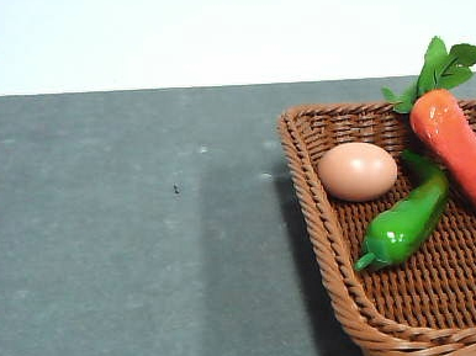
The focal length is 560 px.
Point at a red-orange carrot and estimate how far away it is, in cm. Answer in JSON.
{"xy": [438, 120], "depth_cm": 42.0}
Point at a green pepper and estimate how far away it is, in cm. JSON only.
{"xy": [406, 224], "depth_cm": 34.3}
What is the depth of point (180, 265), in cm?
38.0
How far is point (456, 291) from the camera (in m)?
0.336
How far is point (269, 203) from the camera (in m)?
0.454
